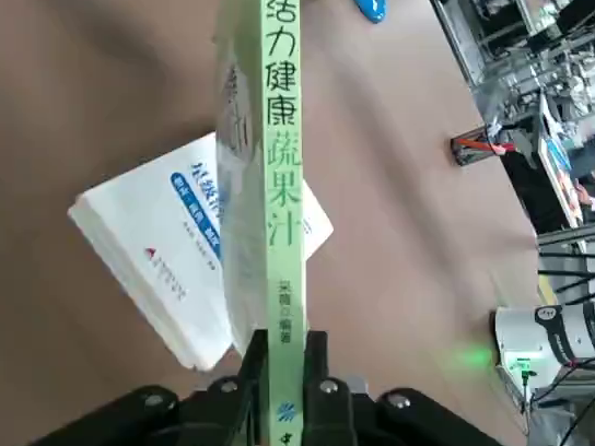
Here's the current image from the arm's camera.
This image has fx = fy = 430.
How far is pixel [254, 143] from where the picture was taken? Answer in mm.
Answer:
Its depth is about 141 millimeters.
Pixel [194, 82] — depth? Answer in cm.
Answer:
About 48.8 centimeters from the camera.
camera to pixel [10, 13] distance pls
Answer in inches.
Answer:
About 14.1 inches.
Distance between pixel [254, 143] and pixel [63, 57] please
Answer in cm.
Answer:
Around 33.4 centimeters, point to point.
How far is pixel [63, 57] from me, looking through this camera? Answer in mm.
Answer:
That's 383 millimeters.
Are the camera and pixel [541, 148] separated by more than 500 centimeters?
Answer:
Nope
